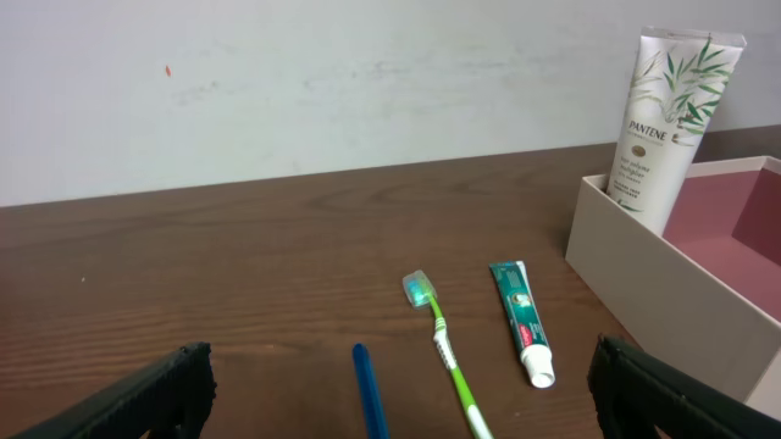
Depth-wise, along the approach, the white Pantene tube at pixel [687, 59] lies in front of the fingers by 0.209 m.
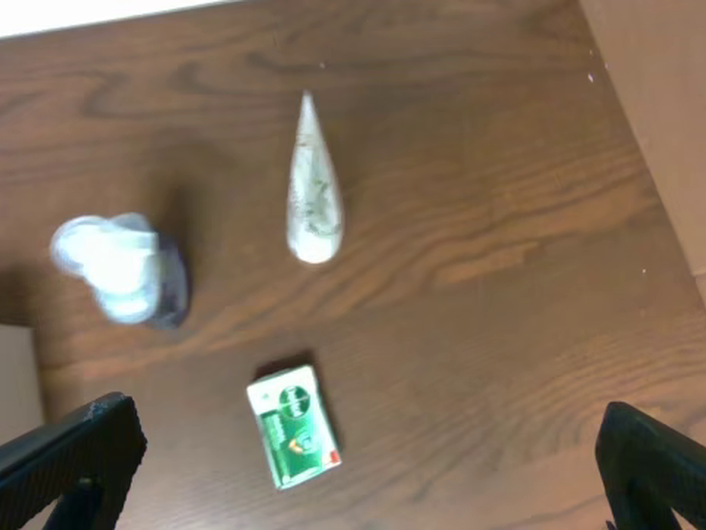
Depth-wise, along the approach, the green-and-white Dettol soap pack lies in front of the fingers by 0.221 m.
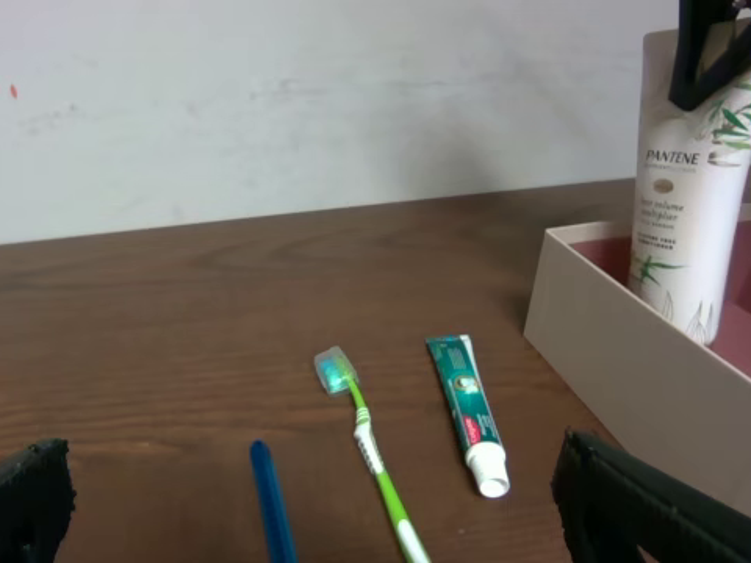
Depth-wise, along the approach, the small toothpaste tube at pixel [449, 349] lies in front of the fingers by 0.238 m.
